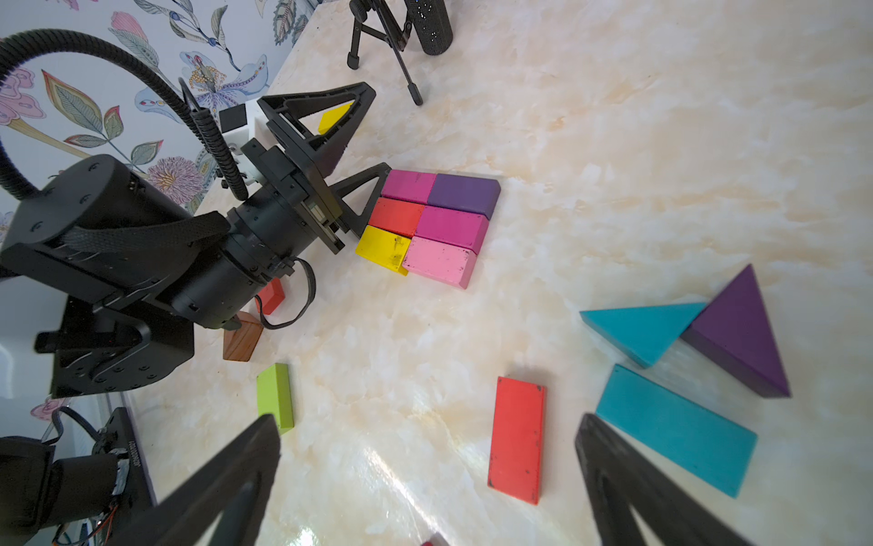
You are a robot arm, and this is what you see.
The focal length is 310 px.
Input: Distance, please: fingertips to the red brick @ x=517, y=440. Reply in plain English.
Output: The straight-line distance between the gripper tips and the red brick @ x=517, y=440 is 0.119 m.
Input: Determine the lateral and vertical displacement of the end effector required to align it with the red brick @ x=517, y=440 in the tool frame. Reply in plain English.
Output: The sideways and vertical offset from the gripper's axis to the red brick @ x=517, y=440 is 0.055 m to the right and 0.087 m down.
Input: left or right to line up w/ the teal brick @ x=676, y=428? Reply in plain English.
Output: The lateral correction needed for the teal brick @ x=676, y=428 is to the right.
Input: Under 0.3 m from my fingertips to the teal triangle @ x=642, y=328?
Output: yes
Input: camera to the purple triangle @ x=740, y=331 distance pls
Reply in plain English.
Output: The z-distance from the camera to the purple triangle @ x=740, y=331 is 0.145 m.
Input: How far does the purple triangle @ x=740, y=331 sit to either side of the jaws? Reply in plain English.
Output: The arm's lateral step to align the jaws with the purple triangle @ x=740, y=331 is 0.149 m to the right.
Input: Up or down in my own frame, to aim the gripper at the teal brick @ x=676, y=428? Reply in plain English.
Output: To aim directly at the teal brick @ x=676, y=428, the end effector must shift, in its own frame, down.
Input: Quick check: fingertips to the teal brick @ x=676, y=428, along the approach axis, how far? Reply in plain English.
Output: The forward distance from the fingertips along the gripper's pointing direction to the teal brick @ x=676, y=428 is 0.042 m.
